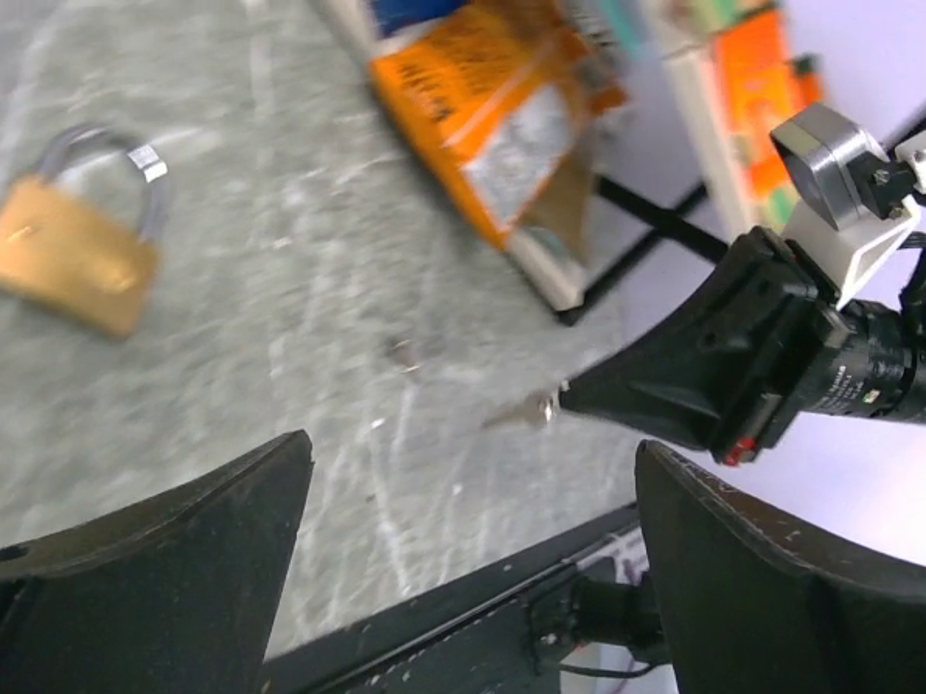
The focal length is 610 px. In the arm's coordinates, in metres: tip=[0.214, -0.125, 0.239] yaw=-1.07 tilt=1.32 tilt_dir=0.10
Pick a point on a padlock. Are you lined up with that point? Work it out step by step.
Padlock: pixel (70, 260)
Spot straight below the gripper: (63, 472)
Offset right in the picture ≈ -0.018 m
Offset up in the picture ≈ 0.093 m
Picture right, in the arm's axes = (cos(yaw), sin(yaw)) = (cos(-1.07), sin(-1.07)) = (0.480, -0.877)
Picture up, in the arm's axes = (-sin(yaw), cos(yaw)) = (0.877, 0.480)
Move = offset right × picture right + offset up × picture up = -0.018 × (0.480, -0.877) + 0.093 × (0.877, 0.480) = (0.073, 0.060) m
Target = tip + move = (0.214, -0.125) + (0.073, 0.060) = (0.287, -0.065) m
Distance to move = √(0.073² + 0.060²) = 0.094 m
Lined up (within 0.02 m)? 0.094 ≥ 0.02, so no
